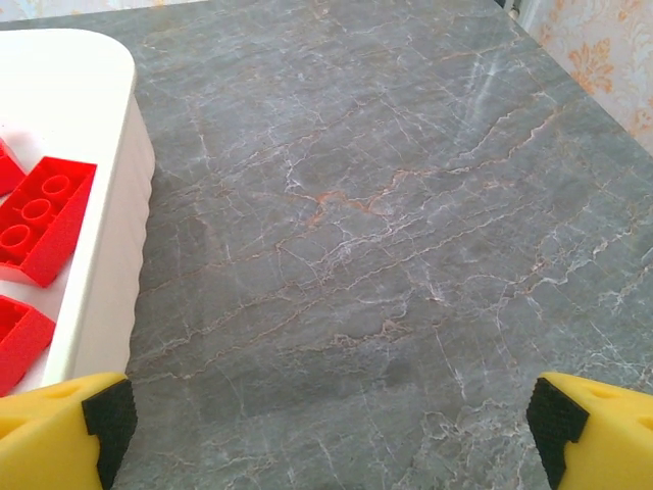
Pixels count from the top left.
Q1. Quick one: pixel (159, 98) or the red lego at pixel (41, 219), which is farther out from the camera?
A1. Pixel (159, 98) is more distant.

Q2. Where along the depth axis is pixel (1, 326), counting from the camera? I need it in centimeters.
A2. 15.4 centimeters or so.

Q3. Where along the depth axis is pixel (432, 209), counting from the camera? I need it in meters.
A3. The depth is 0.221 meters.

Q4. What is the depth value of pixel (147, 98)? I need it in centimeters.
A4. The camera is 27.8 centimeters from pixel (147, 98).

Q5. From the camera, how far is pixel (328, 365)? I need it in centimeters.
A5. I'd estimate 17.1 centimeters.

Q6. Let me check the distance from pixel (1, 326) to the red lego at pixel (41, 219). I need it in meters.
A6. About 0.052 meters.

